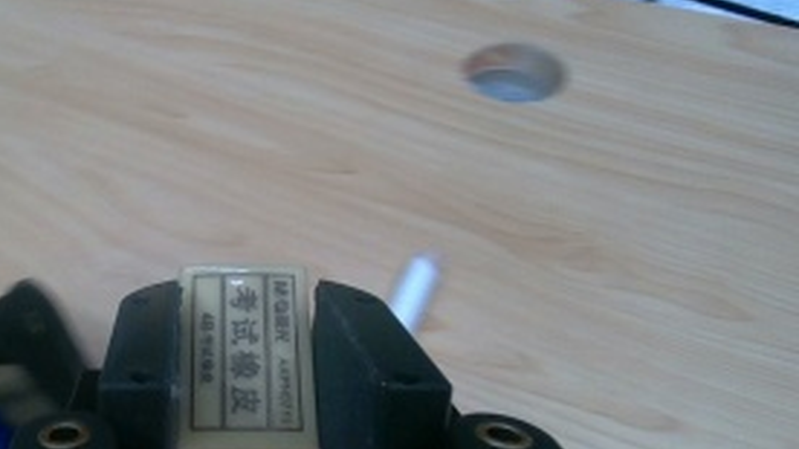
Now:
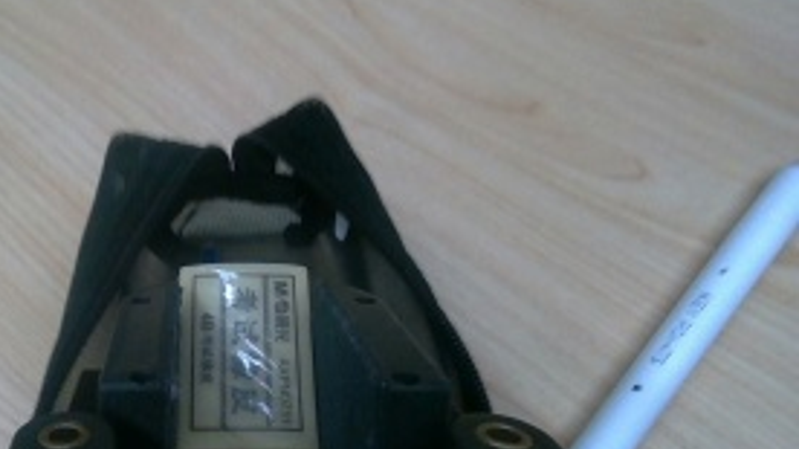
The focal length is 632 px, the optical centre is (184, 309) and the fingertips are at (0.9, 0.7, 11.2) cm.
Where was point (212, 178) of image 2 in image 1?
out of view
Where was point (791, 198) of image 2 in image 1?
[420, 278]
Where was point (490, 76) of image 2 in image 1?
[208, 221]
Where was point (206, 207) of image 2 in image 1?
out of view
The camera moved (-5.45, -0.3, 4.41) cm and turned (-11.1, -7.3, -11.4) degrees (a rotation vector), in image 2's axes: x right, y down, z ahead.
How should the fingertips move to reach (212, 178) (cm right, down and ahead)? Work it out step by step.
In image 1: out of view, so can't triangulate
Depth by eye ≈ 19.1 cm
Right of the camera = (x - centre x) * depth / focal length = (212 - 184) * 19.1 / 632 = 0.8 cm
Down from the camera = (y - centre y) * depth / focal length = (178 - 309) * 19.1 / 632 = -4.0 cm
Offset = (right, down, depth) - fingertips = (0.8, -4.0, 19.1) - (0.9, 0.7, 11.2) = (-0.1, -4.7, 7.9) cm
Would closing now pinch that exact spot? no
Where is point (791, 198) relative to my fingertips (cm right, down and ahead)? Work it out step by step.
In image 1: (420, 278)
Lens distortion: small
With the camera's turn undone = (420, 278) rotated by (11.1, 7.3, 11.4) degrees = (538, 208)
Shift in x = 538 - 791 = -253 px
Pixels from centre = 538 - 184 = 354 px
Depth = (focal length * move right - pixels from centre * move ahead) / shift = (632 * (-5.45) - 354 * 4.41) / (-253) = (-3444.4 - 1561.14) / (-253) = -5005.54 / (-253) = 19.8 cm
Right of the camera ≈ 19.2 cm
Down from the camera ≈ -3.5 cm
Offset = (right, down, depth) - fingertips = (19.2, -3.5, 19.8) - (0.9, 0.7, 11.2) = (18.3, -4.2, 8.6) cm
Would closing now pinch that exact spot? no
